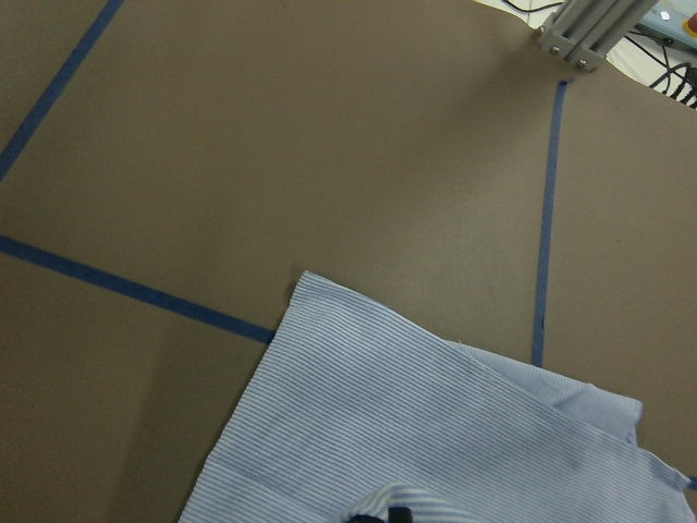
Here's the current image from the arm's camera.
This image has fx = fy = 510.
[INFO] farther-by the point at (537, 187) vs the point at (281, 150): 6.1 centimetres
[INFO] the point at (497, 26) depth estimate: 52.8 centimetres
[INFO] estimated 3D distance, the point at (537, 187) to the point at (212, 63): 30.4 centimetres
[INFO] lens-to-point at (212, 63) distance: 41.6 centimetres
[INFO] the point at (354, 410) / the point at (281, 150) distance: 20.7 centimetres
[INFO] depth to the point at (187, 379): 32.3 centimetres
